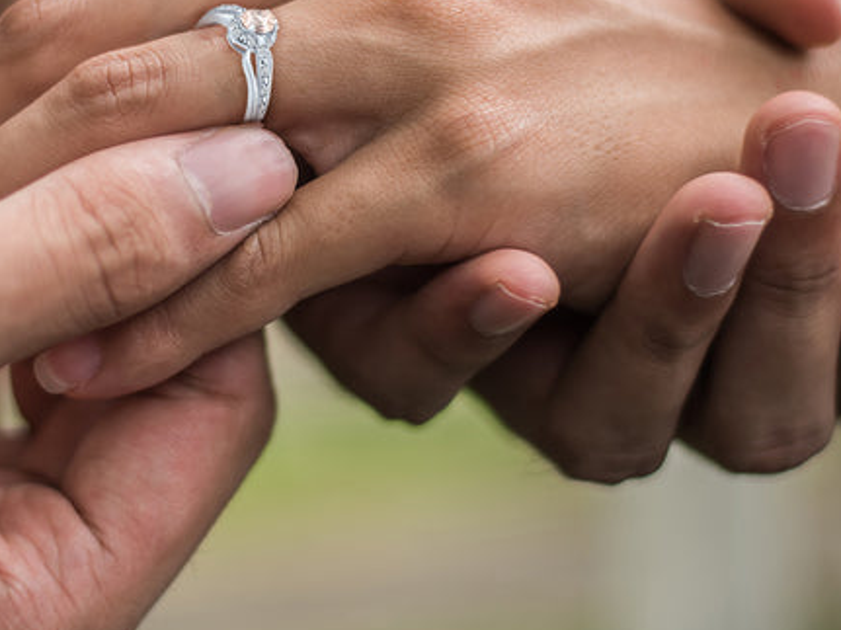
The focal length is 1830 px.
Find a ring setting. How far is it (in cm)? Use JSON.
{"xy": [250, 49], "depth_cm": 31.8}
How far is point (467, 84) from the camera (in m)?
0.323
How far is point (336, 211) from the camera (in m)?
0.319
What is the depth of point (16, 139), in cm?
31.5
